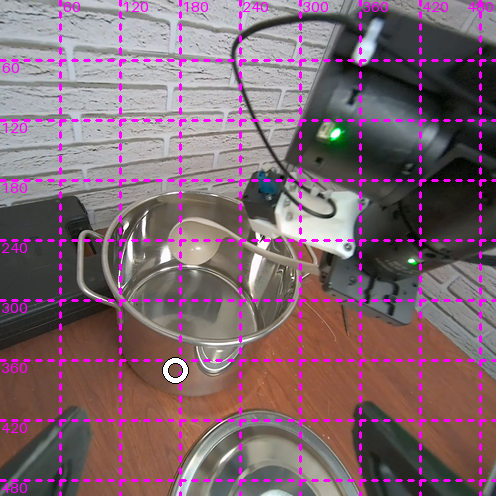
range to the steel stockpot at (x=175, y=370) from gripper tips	27cm
